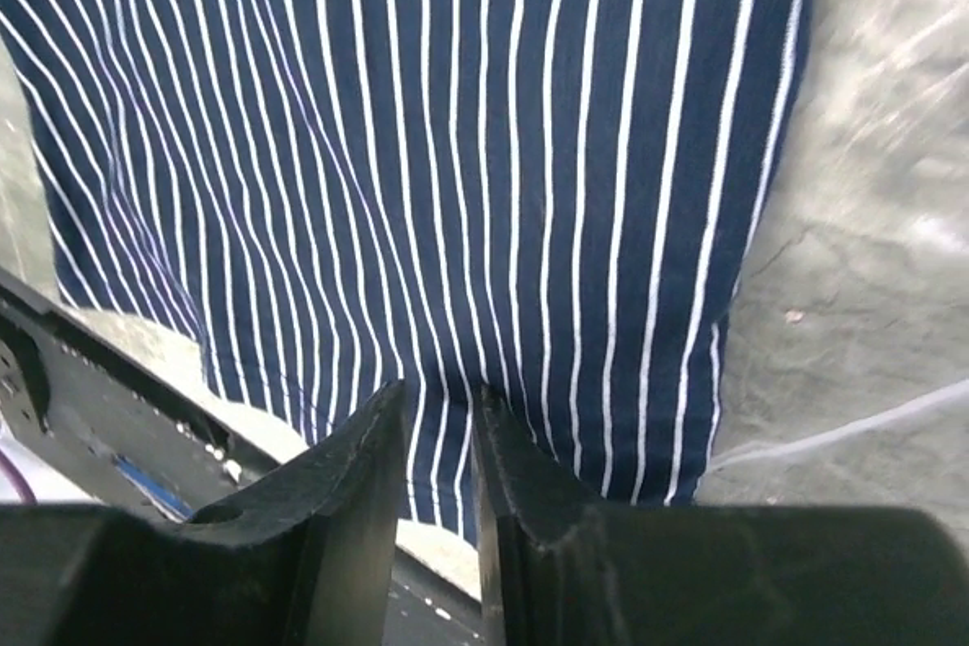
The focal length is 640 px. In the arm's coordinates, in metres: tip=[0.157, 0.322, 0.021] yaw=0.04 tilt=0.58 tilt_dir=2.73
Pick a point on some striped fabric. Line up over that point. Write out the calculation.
Striped fabric: pixel (449, 160)
Where the gripper would land: (449, 385)
Offset right in the image ≈ -0.001 m
Offset up in the image ≈ 0.055 m
Image right, in the arm's axes = (cos(yaw), sin(yaw)) = (cos(0.04), sin(0.04)) = (0.999, 0.040)
Image up, in the arm's axes = (-sin(yaw), cos(yaw)) = (-0.040, 0.999)
Move = offset right · image right + offset up · image up = -0.001 · (0.999, 0.040) + 0.055 · (-0.040, 0.999) = (-0.003, 0.055) m
Goal = tip + move = (0.157, 0.322) + (-0.003, 0.055) = (0.154, 0.377) m
Distance to move = √((-0.003)² + 0.055²) = 0.055 m
Lined up already (within 0.02 m)? 0.055 ≥ 0.02, so no
